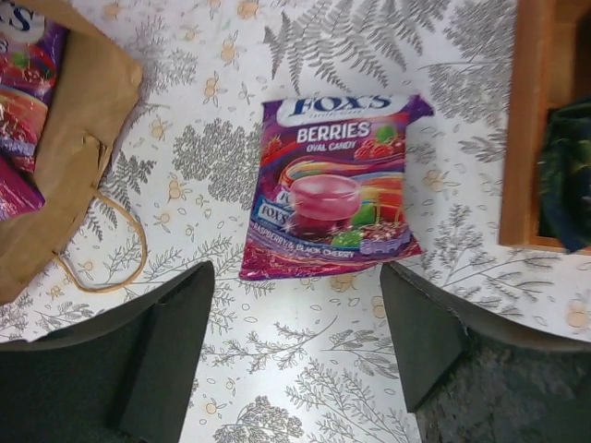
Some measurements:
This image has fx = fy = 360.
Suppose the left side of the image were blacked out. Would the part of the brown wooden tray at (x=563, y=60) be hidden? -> no
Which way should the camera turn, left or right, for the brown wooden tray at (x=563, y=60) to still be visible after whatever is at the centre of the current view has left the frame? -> right
